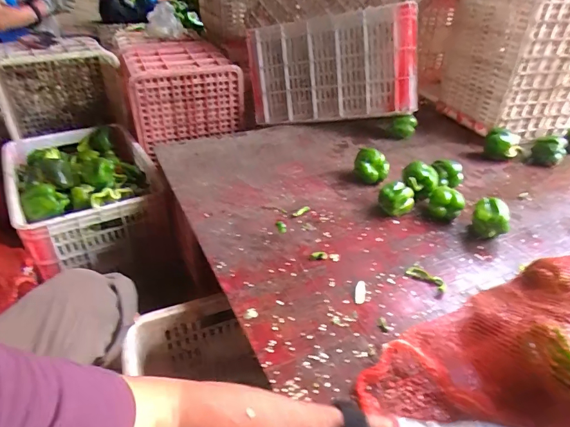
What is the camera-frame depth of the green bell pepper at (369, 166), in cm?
99.0
